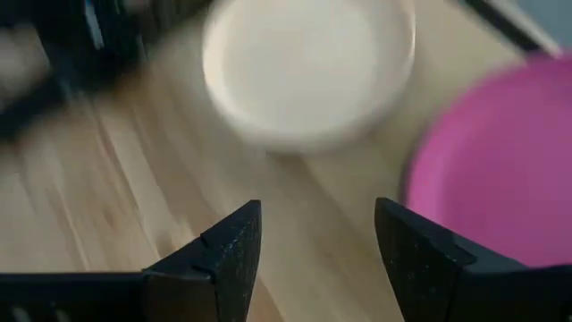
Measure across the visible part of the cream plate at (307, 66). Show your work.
Physical span ≈ 17.9 cm
Edge pixels: (205, 76), (409, 76)
Apparent span = 409 - 205 = 204 px
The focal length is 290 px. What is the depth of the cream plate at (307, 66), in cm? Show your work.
Depth = focal length * physical span / apparent span = 290 * 17.9 / 204 = 25.4 cm
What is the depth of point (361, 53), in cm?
26.6
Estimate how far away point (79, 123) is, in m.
0.380
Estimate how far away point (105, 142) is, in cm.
36.4
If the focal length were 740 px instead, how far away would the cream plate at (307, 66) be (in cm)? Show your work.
Depth = focal length * physical span / apparent span = 740 * 17.9 / 204 = 64.9 cm
